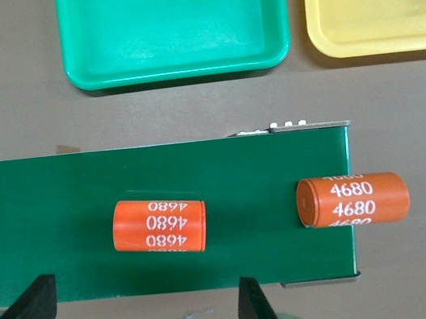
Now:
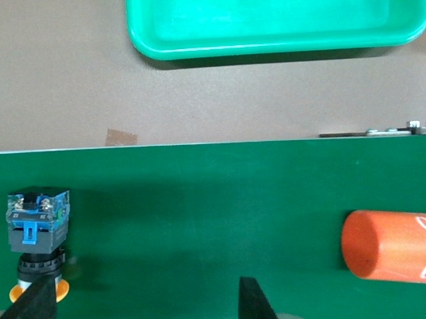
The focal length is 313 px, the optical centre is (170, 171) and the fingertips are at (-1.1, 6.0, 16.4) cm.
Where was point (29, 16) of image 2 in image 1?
out of view
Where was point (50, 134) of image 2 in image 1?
[13, 151]
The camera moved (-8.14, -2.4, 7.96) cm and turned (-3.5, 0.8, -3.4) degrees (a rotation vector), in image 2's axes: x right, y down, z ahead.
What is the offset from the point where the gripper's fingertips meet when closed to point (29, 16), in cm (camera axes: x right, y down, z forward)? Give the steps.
Match in image 1: out of view, so can't triangulate
Depth: about 28.2 cm
Right of the camera: about -12.9 cm
Down from the camera: about -14.1 cm
Offset = (right, down, depth) - fingertips = (-12.9, -14.1, 28.2) - (-1.1, 6.0, 16.4) = (-11.8, -20.1, 11.8) cm
If I closed now, would that point be between the fingertips? no
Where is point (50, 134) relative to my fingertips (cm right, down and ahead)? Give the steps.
Match in image 1: (13, 151)
Lens distortion: small
With the camera's turn undone = (13, 151) rotated by (3.5, -0.8, 3.4) degrees = (8, 122)
Shift in x = 8 - 50 = -42 px
Pixels from centre = 8 - 170 = -162 px
Depth = (focal length * move right - pixels from centre * move ahead) / shift = (313 * (-8.14) - (-162) * 7.96) / (-42) = (-2547.82 - (-1289.52)) / (-42) = -1258.3 / (-42) = 30.0 cm
Right of the camera = (x - centre x) * depth / focal length = (50 - 170) * 30.0 / 313 = -11.5 cm
Down from the camera = (y - centre y) * depth / focal length = (134 - 171) * 30.0 / 313 = -3.5 cm
Offset = (right, down, depth) - fingertips = (-11.5, -3.5, 30.0) - (-1.1, 6.0, 16.4) = (-10.4, -9.5, 13.6) cm
If I closed now, would that point be between the fingertips? no
